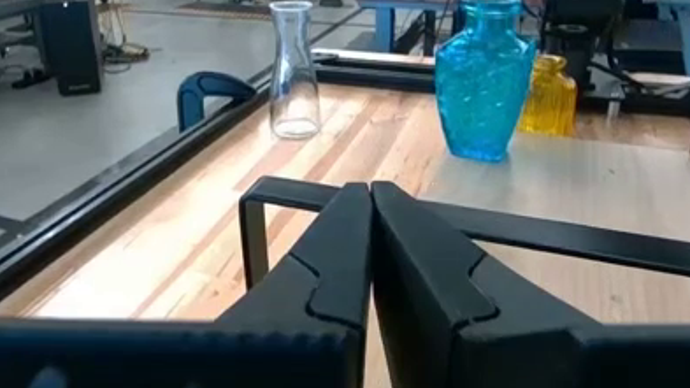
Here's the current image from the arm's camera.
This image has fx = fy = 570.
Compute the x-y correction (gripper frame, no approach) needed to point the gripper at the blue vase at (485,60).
right 111 mm / down 56 mm

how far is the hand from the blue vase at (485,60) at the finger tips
346 mm

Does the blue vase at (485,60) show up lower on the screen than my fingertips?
no

